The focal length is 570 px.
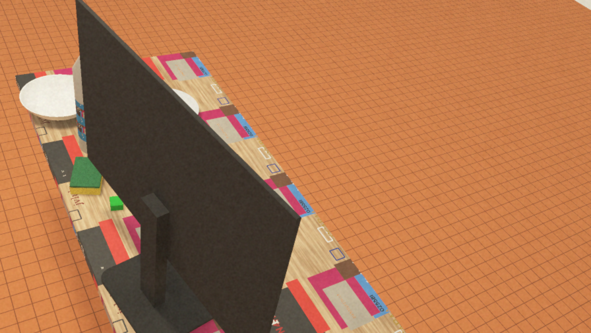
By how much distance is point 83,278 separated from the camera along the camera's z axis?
2.056 meters

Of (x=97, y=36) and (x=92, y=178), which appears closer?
(x=97, y=36)

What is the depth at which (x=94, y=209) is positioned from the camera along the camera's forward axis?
132.8 centimetres

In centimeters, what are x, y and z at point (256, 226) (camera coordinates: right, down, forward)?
(-5.4, 8.2, 78.2)

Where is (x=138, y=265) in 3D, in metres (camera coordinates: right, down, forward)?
(-0.336, 0.211, 1.225)

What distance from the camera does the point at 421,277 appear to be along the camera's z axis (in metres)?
2.347

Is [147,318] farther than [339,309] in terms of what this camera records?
No

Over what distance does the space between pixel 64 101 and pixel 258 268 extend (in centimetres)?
102.3

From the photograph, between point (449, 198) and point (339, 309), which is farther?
point (449, 198)

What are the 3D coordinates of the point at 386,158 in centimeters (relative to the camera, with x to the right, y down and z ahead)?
(46.1, -3.8, 288.5)

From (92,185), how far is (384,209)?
60.95 inches

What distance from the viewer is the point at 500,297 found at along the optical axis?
92.31 inches

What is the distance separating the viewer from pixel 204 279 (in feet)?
3.207

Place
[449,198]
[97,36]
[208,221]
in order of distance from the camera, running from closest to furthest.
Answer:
[208,221], [97,36], [449,198]

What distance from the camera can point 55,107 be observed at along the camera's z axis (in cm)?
156.3

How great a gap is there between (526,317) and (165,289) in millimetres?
1663

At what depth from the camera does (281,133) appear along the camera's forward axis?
2.881 meters

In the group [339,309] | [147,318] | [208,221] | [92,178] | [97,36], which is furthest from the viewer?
[92,178]

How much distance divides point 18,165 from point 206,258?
1782mm

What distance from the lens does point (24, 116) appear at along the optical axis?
2630 mm

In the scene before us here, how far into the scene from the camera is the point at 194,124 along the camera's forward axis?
82.0cm

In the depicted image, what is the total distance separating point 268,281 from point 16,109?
227.6 cm

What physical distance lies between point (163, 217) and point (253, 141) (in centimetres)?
65.3
